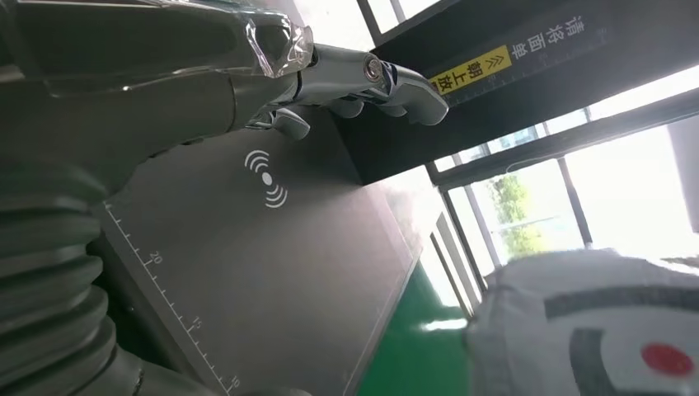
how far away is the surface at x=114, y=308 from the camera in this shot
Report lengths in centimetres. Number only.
17.1
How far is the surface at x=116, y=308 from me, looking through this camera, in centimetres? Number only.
17.1
